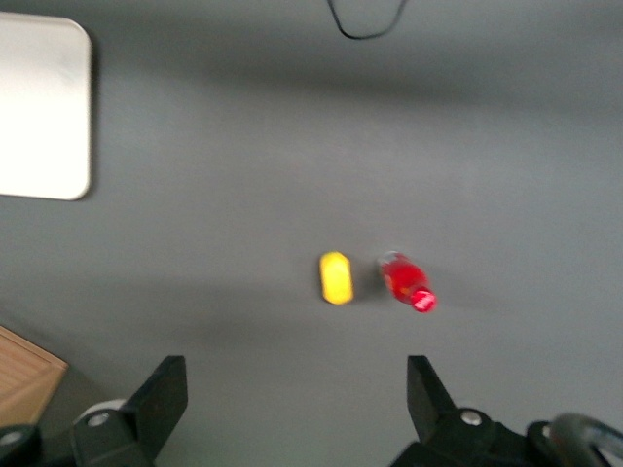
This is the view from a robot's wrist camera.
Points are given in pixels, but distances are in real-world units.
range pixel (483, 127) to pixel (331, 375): 464 mm
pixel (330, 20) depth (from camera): 555 mm
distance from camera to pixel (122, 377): 623 mm
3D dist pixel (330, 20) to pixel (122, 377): 661 mm
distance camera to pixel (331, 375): 623 mm
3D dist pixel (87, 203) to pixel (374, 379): 544 mm
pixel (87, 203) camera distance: 587 mm
